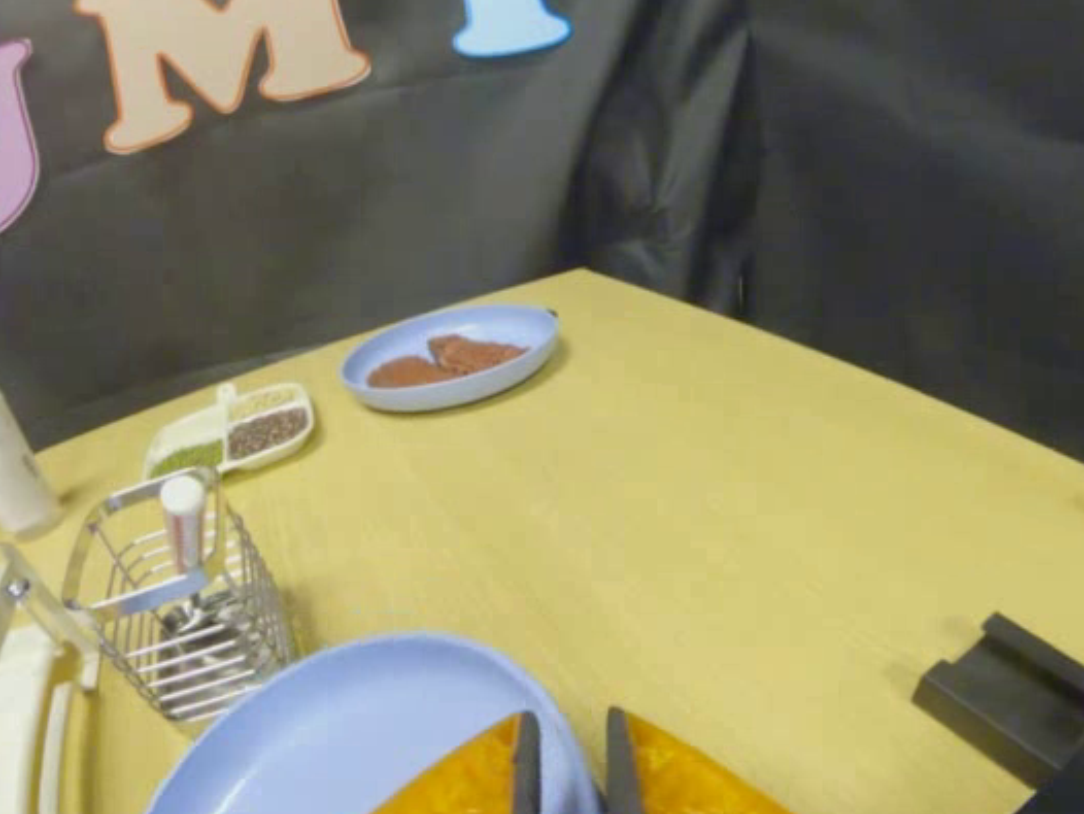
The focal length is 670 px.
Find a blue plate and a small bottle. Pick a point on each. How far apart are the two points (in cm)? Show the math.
Blue plate: at (489, 322), depth ≈ 62.9 cm
Small bottle: at (13, 470), depth ≈ 41.9 cm
Difference across the image ≈ 41.8 cm
Depth difference = 62.9 - 41.9 = 21.0 cm
Total distance = √(difference across the image² + depth difference²) = √(41.8² + 21.0²) = 46.8 cm
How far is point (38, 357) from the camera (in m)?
0.673
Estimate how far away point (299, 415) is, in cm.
53.6
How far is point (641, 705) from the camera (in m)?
0.261
